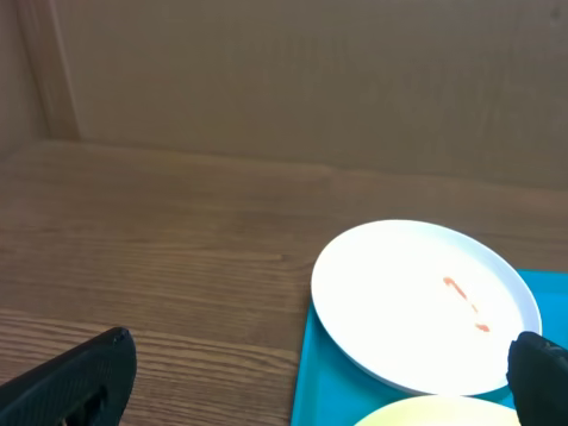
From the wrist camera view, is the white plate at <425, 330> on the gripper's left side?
No

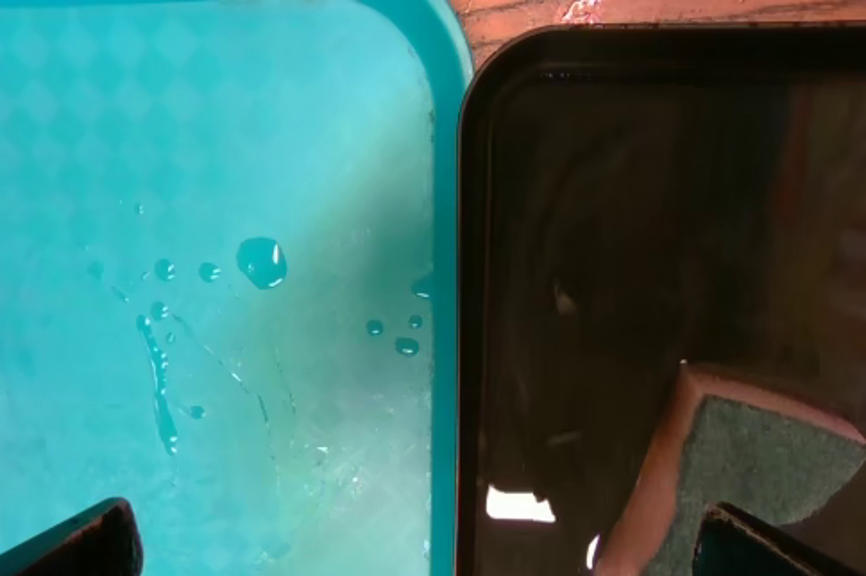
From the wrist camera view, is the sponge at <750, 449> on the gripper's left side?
No

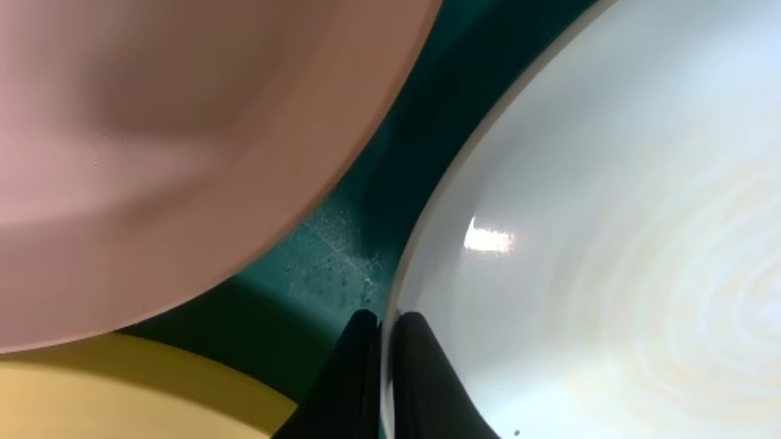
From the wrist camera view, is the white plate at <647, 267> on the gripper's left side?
No

